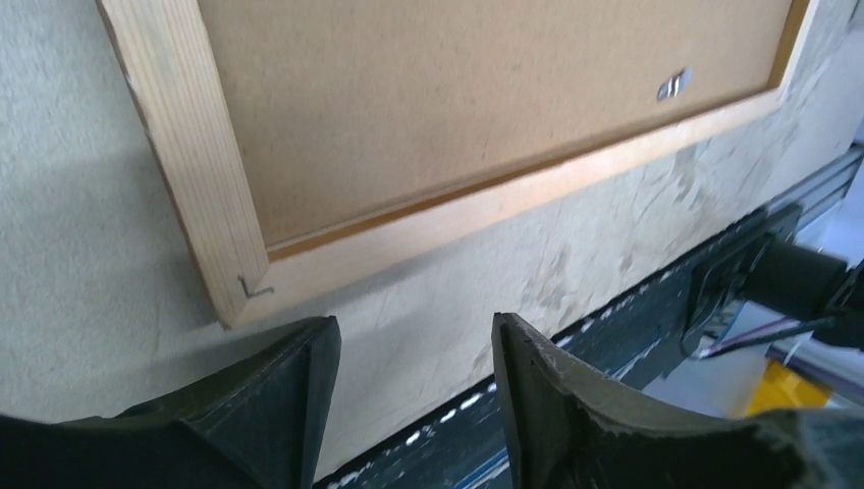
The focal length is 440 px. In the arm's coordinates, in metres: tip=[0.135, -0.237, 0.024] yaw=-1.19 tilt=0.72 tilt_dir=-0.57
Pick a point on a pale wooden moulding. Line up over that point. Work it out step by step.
Pale wooden moulding: at (262, 275)
Spot straight below the gripper: (385, 296)
Offset right in the picture ≈ -0.044 m
Offset up in the picture ≈ 0.028 m
Picture right, in the arm's axes = (cos(yaw), sin(yaw)) = (cos(-1.19), sin(-1.19)) = (0.372, -0.928)
Picture up, in the arm's axes = (-sin(yaw), cos(yaw)) = (0.928, 0.372)
Move = offset right × picture right + offset up × picture up = -0.044 × (0.372, -0.928) + 0.028 × (0.928, 0.372) = (0.010, 0.051) m
Target = tip + move = (0.135, -0.237) + (0.010, 0.051) = (0.145, -0.186) m
Distance to move = √(0.010² + 0.051²) = 0.052 m
Lined up before the move (within 0.02 m)? 0.052 ≥ 0.02, so no
